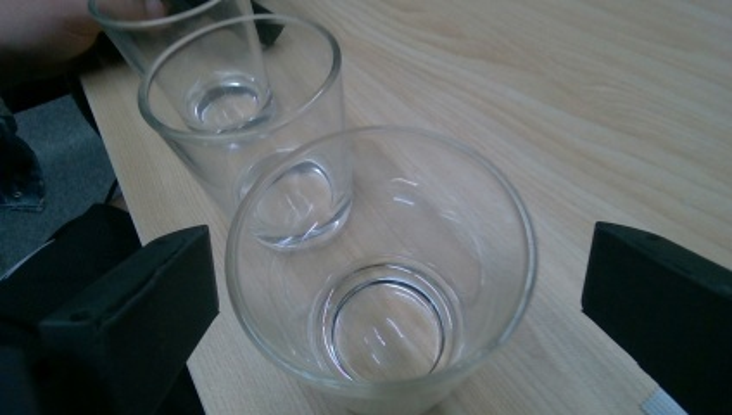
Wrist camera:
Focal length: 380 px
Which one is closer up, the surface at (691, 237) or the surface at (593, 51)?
The surface at (691, 237).
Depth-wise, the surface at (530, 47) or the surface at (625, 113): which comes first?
The surface at (625, 113).
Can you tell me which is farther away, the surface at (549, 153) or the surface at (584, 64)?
The surface at (584, 64).
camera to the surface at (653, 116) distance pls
About 22.0 cm.
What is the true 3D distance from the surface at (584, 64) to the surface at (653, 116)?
About 5.8 cm.
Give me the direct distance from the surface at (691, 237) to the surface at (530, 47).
About 16.3 cm.
